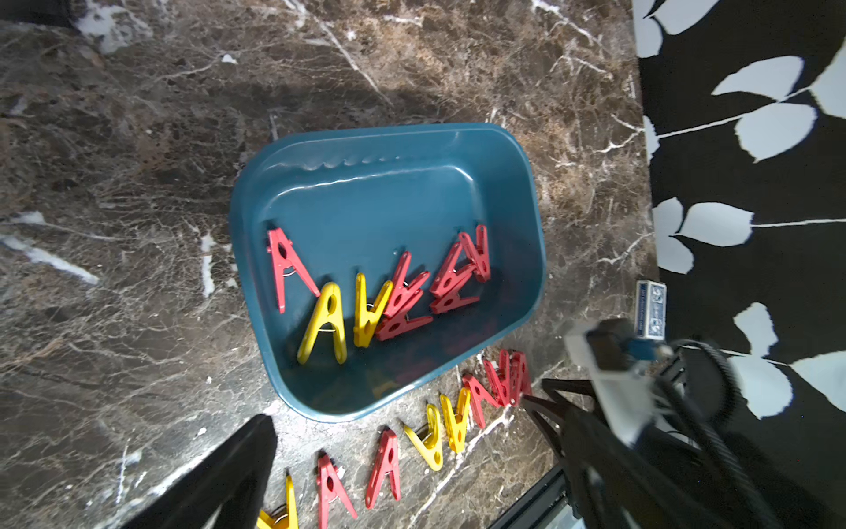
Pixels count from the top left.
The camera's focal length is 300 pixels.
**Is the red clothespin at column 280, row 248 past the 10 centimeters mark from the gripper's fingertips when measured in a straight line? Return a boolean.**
true

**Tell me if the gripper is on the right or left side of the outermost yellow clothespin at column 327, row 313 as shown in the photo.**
right

